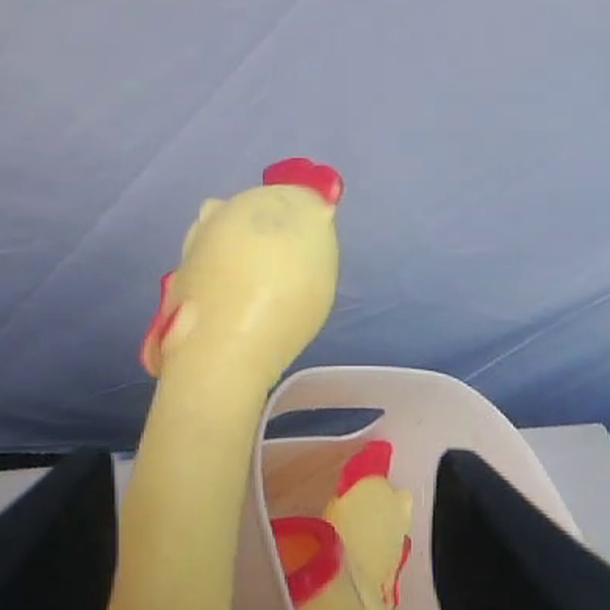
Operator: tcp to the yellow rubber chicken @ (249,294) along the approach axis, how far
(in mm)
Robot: 81
